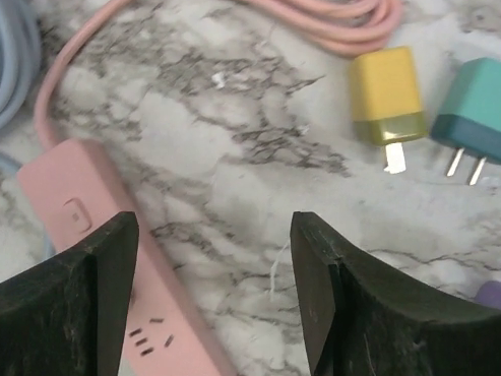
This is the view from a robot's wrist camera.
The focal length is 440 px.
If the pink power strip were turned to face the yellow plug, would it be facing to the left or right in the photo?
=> Right.
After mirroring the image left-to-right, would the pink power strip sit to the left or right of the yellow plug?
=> Right.
